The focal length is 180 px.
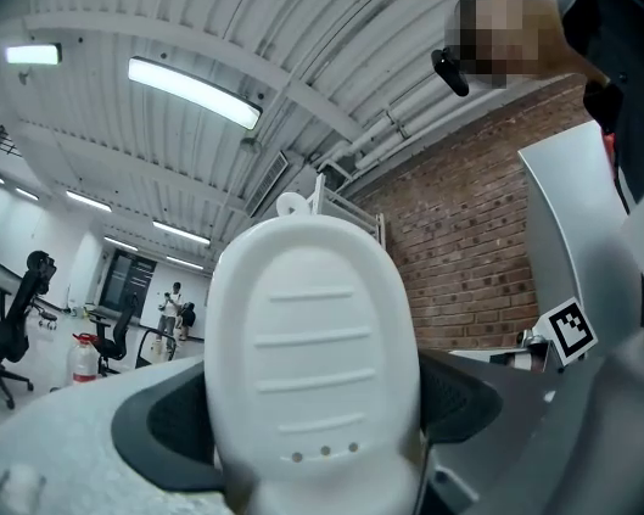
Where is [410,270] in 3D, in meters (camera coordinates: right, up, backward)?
(0.581, -0.084, -1.134)

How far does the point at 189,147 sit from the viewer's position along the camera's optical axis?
69.08 inches

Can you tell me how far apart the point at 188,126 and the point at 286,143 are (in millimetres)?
1144

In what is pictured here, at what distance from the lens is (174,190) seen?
2.46 meters

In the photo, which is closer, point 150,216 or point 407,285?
point 407,285

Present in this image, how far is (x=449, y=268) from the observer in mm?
938

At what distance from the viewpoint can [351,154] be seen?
144.8 cm

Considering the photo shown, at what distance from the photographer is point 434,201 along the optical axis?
3.713 ft

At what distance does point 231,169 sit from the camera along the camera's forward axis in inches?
84.04

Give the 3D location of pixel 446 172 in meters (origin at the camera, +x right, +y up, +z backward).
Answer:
(0.874, 0.604, -1.098)

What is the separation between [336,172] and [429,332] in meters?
1.60

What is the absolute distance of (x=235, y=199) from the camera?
2589 mm

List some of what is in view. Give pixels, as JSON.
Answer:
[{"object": "dish", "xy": [312, 385]}]

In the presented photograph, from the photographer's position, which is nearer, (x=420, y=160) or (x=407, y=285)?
(x=407, y=285)

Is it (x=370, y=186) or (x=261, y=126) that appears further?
(x=370, y=186)

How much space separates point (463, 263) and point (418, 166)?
0.88 m

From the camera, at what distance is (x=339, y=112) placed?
1.37 m

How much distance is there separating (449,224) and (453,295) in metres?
0.43
